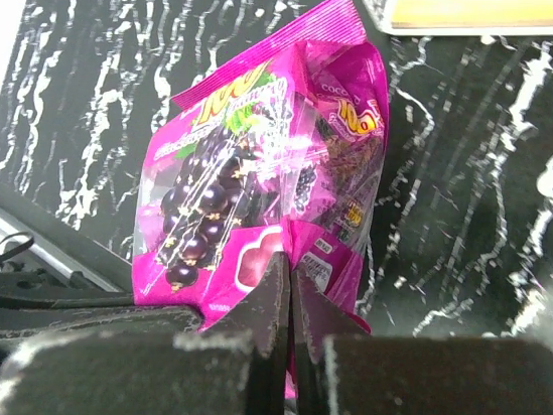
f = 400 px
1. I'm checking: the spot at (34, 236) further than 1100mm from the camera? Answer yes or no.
No
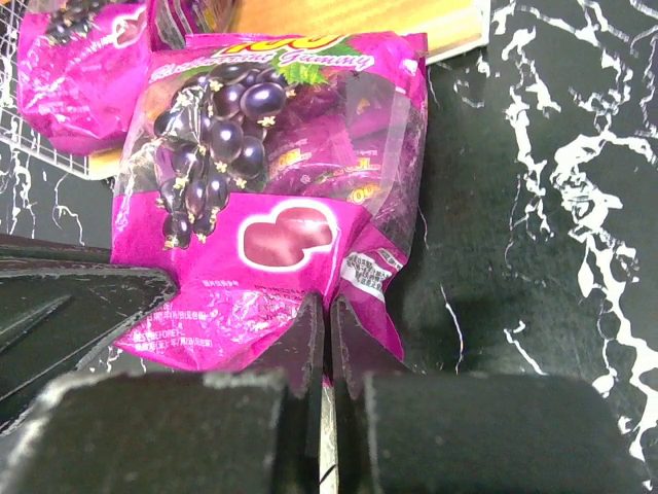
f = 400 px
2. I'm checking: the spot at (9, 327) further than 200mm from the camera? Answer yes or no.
No
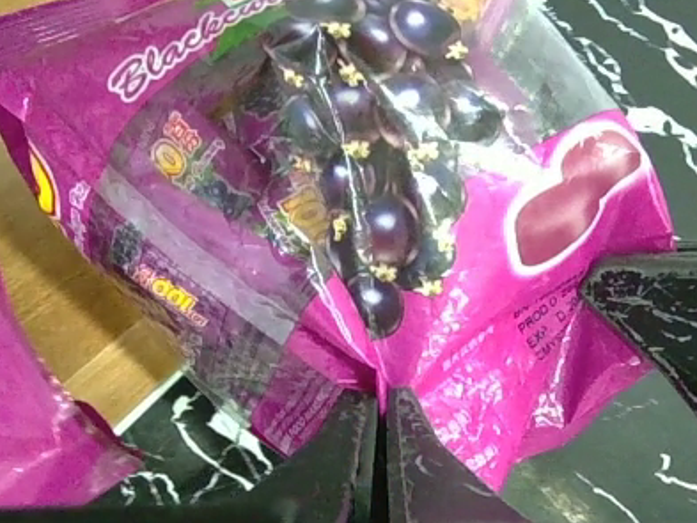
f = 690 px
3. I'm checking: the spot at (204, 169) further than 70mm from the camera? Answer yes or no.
Yes
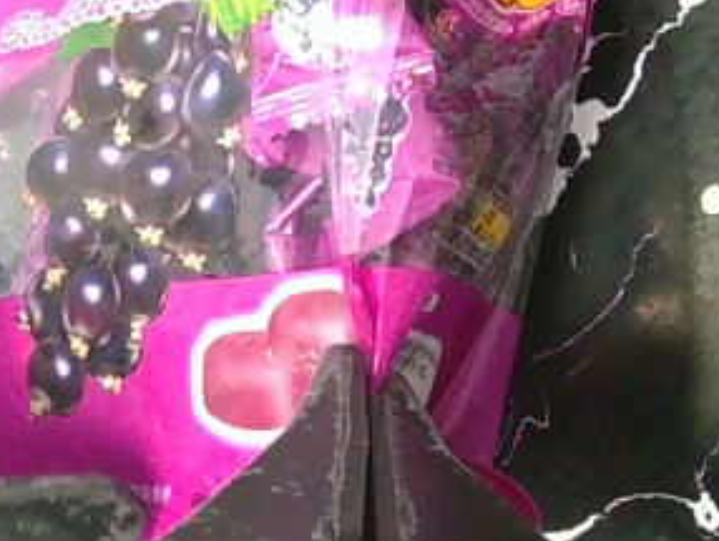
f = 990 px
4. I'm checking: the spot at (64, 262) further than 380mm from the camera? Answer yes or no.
No
